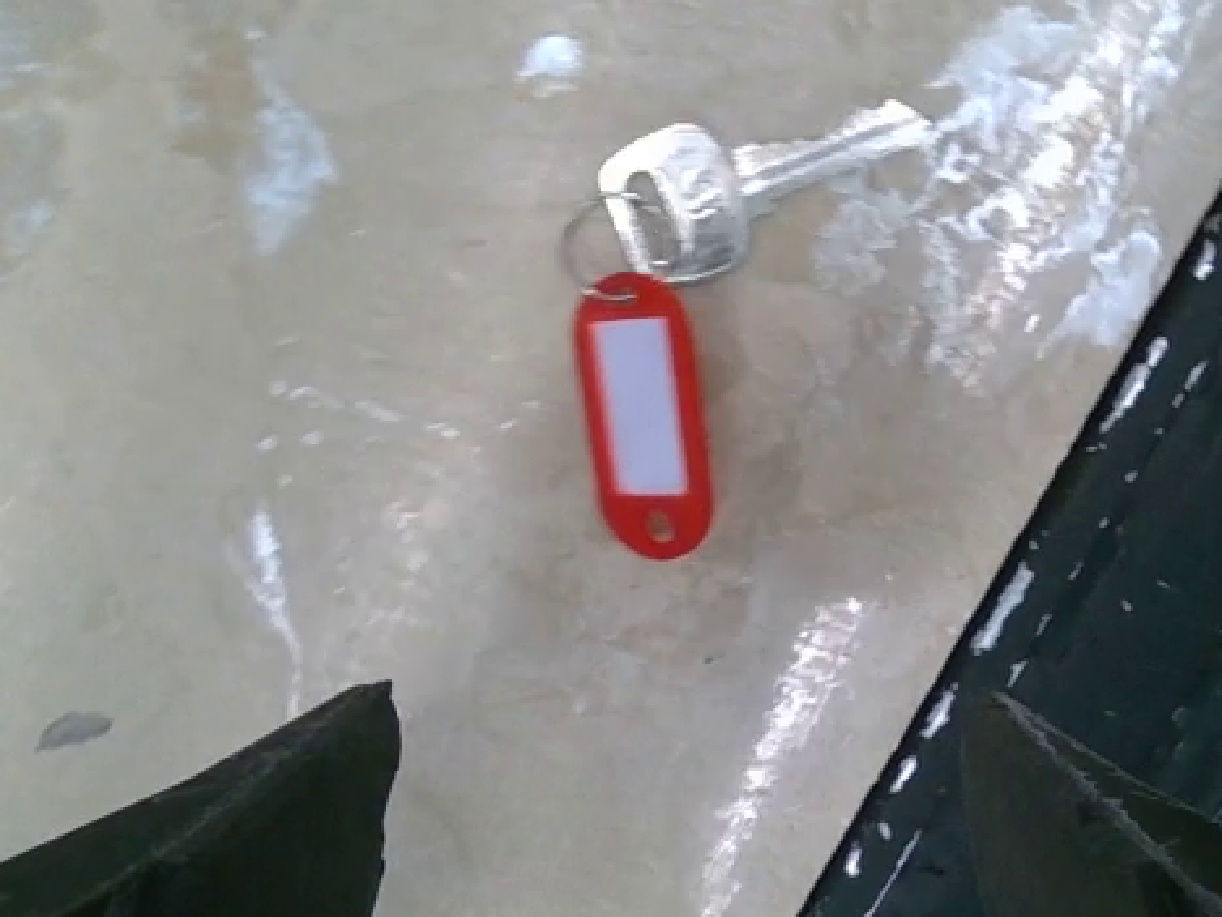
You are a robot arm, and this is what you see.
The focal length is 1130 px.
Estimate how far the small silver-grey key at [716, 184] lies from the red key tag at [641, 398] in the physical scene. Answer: 38 mm
